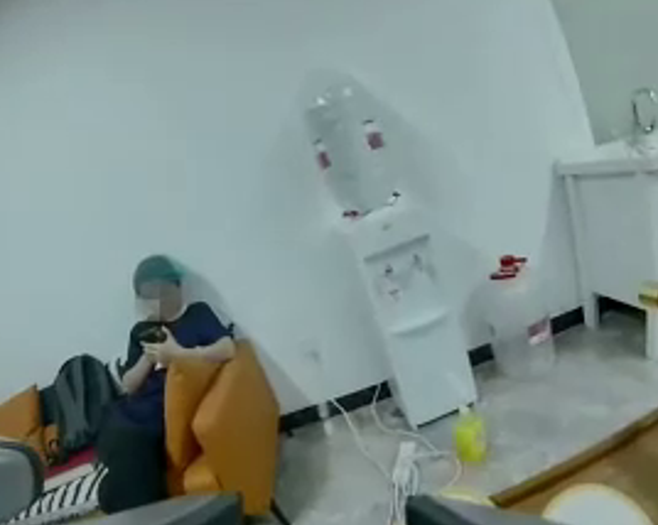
Query: Could you estimate how far the spot at pixel (x=111, y=40) is from the camera? Measure in feet. A rough figure will do.
Result: 4ft
Query: Could you estimate how far the spot at pixel (x=254, y=65) is from the camera? Measure in feet. A rough figure will do.
Result: 5ft
Query: Could you estimate how far the spot at pixel (x=123, y=489) is from the camera? Measure in feet. A rough figure will do.
Result: 3ft
